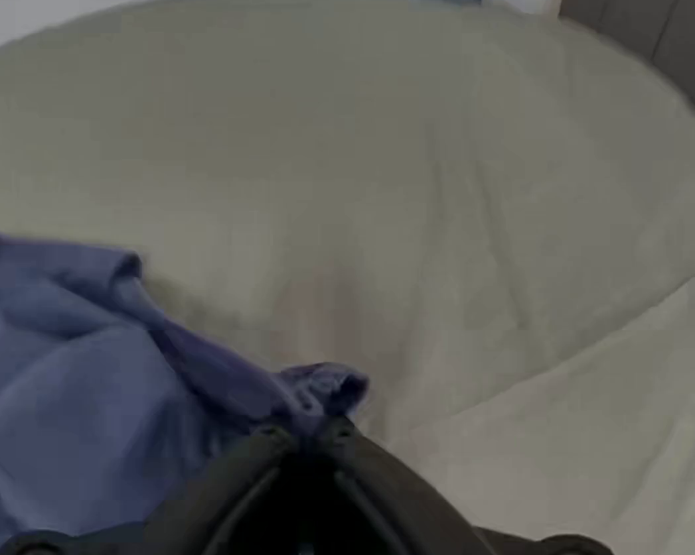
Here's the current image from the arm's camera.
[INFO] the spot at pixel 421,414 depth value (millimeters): 195
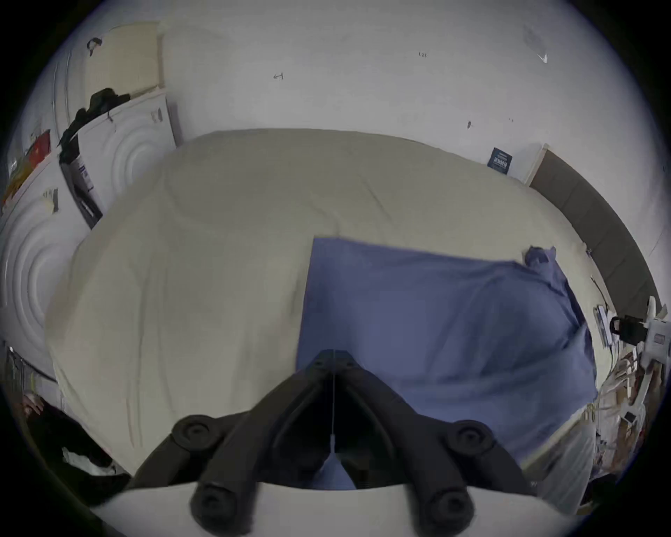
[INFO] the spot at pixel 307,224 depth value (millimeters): 302
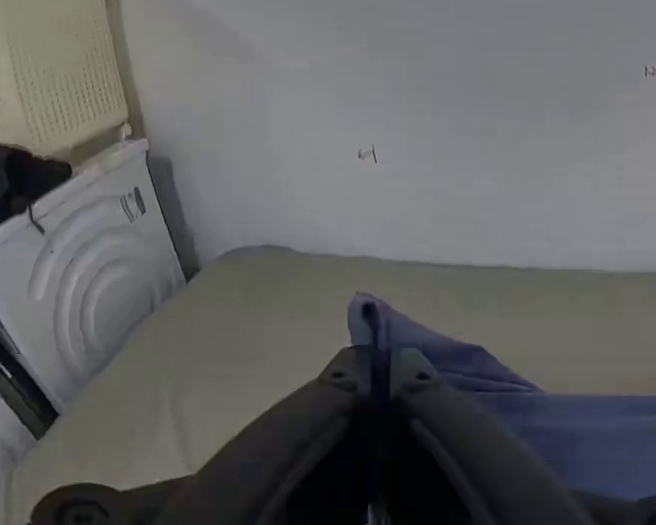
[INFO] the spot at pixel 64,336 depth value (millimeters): 851
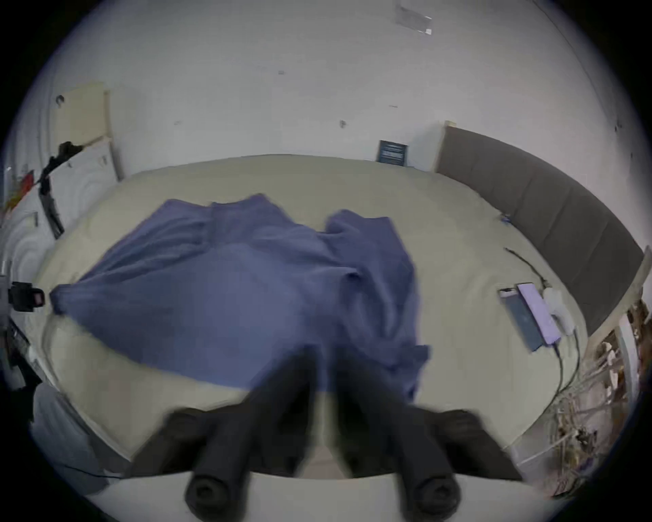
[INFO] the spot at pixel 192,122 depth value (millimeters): 748
